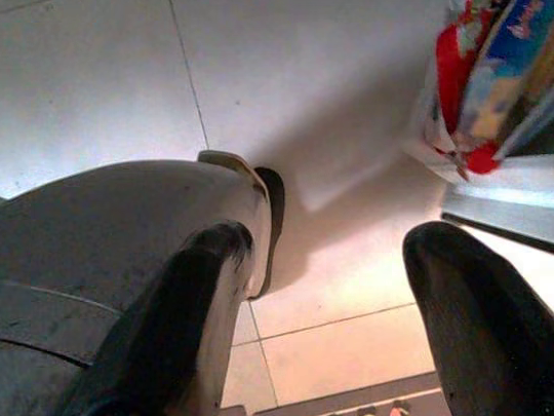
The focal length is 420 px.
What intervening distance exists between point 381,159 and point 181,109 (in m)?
0.30

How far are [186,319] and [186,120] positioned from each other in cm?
56.8

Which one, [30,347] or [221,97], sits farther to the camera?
[221,97]

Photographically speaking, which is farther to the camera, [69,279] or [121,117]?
[121,117]

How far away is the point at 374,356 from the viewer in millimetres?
624

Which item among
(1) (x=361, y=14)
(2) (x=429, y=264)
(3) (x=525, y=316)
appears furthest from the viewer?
(1) (x=361, y=14)

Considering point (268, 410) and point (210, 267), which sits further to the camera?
point (268, 410)

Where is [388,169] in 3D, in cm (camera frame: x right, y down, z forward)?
(16.0, -5.5, 59.0)

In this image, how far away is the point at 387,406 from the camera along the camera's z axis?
61.8cm

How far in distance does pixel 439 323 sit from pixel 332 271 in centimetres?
54.1

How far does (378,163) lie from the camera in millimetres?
591

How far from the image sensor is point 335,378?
24.93 inches

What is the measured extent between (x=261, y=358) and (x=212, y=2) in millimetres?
530

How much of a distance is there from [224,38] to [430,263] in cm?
56.9

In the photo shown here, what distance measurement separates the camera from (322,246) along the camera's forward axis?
0.62 m

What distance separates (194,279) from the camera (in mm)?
75

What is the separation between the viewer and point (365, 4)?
0.57 m

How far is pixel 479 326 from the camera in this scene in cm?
6.7

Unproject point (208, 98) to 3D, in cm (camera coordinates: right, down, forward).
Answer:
(-9.8, -15.8, 59.8)

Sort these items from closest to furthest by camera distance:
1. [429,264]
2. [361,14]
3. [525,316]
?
[525,316]
[429,264]
[361,14]

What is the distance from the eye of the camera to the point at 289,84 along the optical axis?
1.929ft

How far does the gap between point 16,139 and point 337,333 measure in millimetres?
553

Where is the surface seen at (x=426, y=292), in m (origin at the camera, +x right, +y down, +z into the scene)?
(0.033, 0.019, 0.091)
